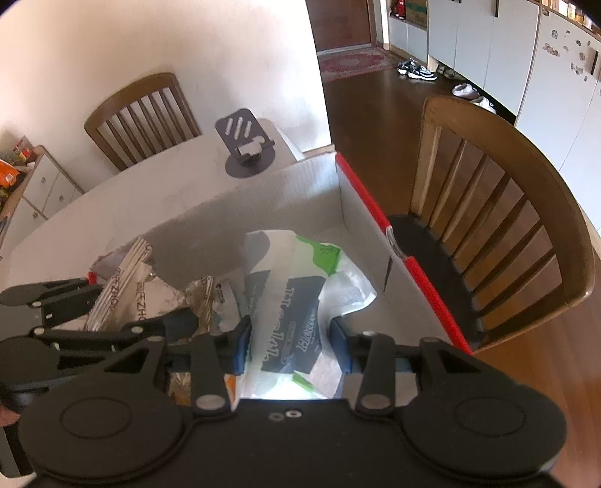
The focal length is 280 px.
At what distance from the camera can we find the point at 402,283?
21.0 centimetres

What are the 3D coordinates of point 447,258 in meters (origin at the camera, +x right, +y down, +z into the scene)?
(0.370, 0.004, 0.611)

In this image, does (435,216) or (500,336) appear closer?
(500,336)

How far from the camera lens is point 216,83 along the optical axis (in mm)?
961

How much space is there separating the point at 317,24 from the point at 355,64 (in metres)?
0.578

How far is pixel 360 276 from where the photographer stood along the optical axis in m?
0.127

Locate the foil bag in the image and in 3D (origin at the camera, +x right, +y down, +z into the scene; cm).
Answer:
(132, 289), at (-11.3, 2.2, 17.0)

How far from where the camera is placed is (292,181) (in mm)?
256

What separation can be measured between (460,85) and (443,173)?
3.323 feet

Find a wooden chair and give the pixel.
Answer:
(500, 210)

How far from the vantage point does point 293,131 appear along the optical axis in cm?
128.3

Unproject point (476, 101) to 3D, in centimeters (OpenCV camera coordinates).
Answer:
(127.5, -109.7, 143.3)

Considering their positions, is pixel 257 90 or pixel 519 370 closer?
pixel 519 370

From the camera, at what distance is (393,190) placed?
130.7cm

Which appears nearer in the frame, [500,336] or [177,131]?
[500,336]

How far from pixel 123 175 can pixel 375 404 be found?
0.627 m

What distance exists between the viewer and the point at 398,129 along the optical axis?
151.8 cm

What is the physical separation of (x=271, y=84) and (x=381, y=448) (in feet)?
4.164

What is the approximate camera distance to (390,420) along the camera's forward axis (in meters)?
0.051

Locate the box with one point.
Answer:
(358, 189)
